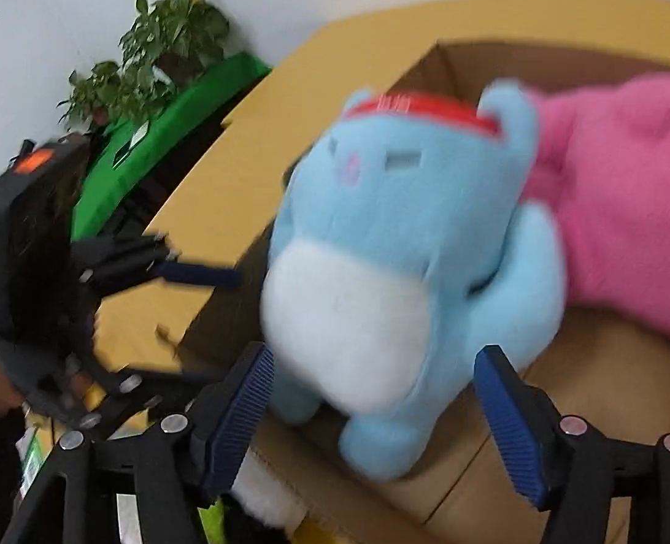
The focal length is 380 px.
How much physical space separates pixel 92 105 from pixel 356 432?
2.119 meters

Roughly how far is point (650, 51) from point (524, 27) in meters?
0.198

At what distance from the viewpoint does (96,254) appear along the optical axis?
21.2 centimetres

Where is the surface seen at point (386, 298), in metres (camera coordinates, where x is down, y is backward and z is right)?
(0.011, -0.157, 0.022)

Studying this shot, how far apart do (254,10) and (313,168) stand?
0.998 metres

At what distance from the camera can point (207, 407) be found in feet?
0.294

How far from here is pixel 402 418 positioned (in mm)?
168

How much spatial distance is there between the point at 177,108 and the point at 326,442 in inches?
40.47

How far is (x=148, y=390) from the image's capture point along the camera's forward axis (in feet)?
0.517

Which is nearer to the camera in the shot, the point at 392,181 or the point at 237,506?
the point at 392,181

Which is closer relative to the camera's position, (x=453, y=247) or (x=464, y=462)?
(x=453, y=247)

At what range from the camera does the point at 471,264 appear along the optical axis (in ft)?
0.515

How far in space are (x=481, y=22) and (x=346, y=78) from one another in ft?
0.794

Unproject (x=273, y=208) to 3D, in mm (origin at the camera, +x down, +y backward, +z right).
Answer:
(-73, -428, -72)

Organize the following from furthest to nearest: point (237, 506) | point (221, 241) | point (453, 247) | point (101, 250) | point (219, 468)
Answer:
1. point (221, 241)
2. point (101, 250)
3. point (237, 506)
4. point (453, 247)
5. point (219, 468)

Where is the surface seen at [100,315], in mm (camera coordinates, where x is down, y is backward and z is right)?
(73, -510, -371)

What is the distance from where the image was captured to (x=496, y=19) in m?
0.464

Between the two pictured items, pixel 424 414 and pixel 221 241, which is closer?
pixel 424 414

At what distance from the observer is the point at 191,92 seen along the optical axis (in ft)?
3.188

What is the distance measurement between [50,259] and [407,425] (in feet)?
0.706

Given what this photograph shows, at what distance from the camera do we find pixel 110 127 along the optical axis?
1386 mm

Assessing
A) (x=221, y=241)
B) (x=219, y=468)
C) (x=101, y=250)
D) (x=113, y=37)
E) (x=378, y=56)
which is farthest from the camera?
(x=113, y=37)

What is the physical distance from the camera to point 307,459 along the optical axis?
21.0cm
